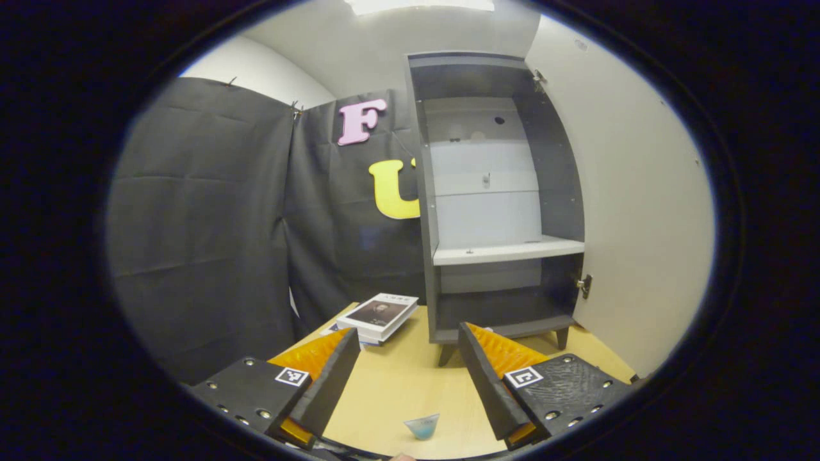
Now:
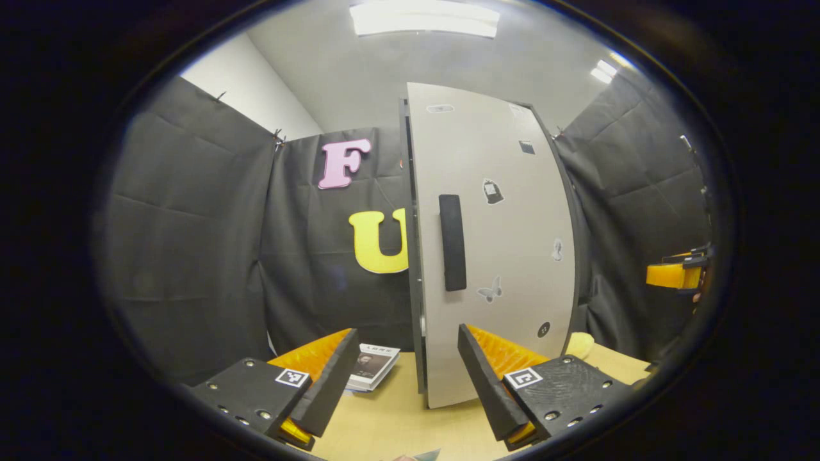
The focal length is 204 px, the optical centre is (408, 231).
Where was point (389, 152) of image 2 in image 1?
[406, 108]
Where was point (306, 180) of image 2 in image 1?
[326, 140]
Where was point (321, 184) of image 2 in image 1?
[341, 141]
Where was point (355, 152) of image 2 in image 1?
[371, 111]
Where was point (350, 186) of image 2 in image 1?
[369, 140]
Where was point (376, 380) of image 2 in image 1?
[389, 329]
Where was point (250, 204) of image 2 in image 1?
[272, 166]
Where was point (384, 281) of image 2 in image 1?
[404, 227]
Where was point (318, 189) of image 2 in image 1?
[338, 145]
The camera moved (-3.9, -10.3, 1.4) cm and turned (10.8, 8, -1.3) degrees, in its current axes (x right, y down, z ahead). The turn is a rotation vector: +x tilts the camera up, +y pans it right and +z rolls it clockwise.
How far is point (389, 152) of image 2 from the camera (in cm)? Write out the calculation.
In image 1: (406, 108)
Lens distortion: too large to triangulate
Depth ~ 110.5 cm
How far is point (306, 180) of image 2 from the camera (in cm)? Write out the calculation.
In image 1: (326, 140)
Lens distortion: too large to triangulate
Depth ~ 103.3 cm
